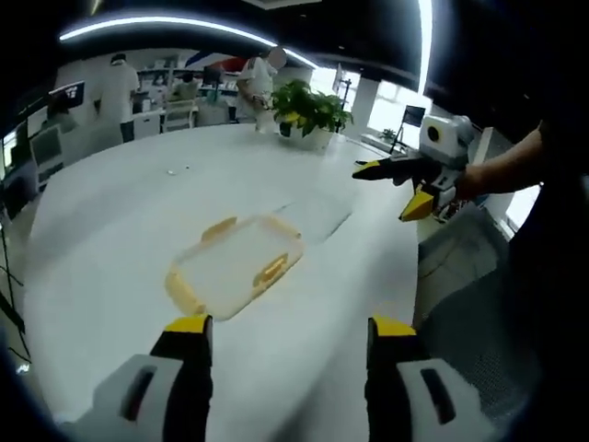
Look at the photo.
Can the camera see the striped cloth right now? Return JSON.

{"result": false}

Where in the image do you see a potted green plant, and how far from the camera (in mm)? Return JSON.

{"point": [308, 110], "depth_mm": 710}

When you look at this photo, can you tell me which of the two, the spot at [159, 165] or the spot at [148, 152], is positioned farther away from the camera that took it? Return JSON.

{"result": "spot at [148, 152]"}

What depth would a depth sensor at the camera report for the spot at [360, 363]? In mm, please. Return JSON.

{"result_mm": 167}

